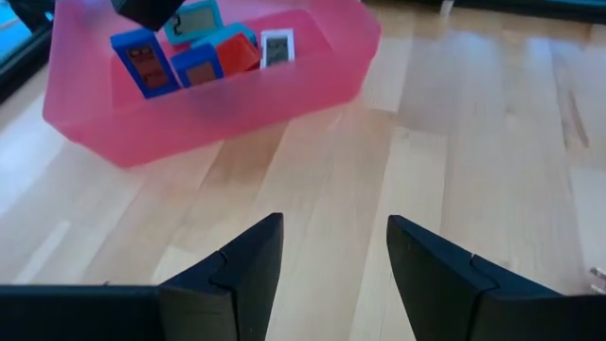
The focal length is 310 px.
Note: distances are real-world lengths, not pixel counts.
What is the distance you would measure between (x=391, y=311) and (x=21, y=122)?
370mm

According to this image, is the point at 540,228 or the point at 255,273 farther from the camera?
the point at 540,228

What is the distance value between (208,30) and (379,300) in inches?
12.73

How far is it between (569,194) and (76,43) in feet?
1.429

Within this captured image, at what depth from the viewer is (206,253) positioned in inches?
8.63

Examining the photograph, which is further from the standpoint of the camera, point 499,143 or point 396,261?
point 499,143

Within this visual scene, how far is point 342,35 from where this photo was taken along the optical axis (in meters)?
0.305

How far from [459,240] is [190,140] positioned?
224mm

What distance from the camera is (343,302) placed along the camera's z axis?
0.198 metres

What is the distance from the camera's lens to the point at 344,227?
8.86 inches

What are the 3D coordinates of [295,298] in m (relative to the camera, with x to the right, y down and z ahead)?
(-0.007, 0.082, 0.201)

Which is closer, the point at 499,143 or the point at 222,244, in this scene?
the point at 222,244

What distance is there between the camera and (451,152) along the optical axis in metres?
0.257

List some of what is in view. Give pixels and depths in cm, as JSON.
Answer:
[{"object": "red tray", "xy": [237, 108], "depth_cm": 24.4}]

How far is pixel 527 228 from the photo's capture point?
219 millimetres

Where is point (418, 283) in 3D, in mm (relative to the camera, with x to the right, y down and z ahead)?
(30, 29, 82)

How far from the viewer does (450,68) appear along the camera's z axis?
309 mm

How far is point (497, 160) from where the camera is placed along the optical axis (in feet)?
0.822
